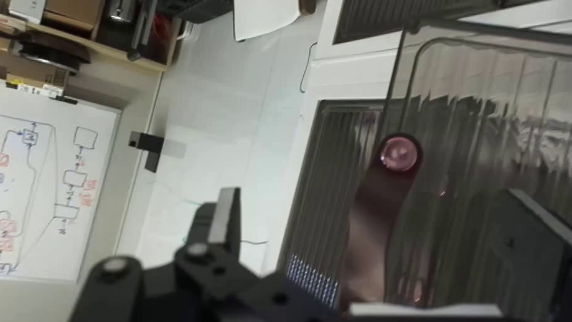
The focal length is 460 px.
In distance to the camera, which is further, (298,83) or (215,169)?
(215,169)

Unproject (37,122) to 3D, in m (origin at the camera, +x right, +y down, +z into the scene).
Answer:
(-1.297, -0.202, 2.357)

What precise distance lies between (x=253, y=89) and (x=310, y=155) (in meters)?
0.976

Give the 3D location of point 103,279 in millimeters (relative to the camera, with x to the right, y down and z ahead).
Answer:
(-41, 27, 102)

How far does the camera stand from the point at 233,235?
0.420ft

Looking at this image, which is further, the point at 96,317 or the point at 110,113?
the point at 110,113

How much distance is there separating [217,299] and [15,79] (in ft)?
7.984

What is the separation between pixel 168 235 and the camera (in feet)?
6.113

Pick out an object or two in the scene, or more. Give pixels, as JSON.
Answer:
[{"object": "cabinet door", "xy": [520, 133]}]

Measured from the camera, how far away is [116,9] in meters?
2.278

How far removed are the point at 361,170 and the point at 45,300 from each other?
255.2 centimetres

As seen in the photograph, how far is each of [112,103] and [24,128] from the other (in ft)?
1.496

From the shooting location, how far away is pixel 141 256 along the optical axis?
2152mm

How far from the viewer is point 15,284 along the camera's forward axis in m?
2.362

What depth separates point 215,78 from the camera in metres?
1.768

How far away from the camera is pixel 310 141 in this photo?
0.484 meters

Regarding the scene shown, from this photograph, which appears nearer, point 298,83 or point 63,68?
point 298,83

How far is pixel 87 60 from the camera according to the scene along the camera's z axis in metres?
2.263
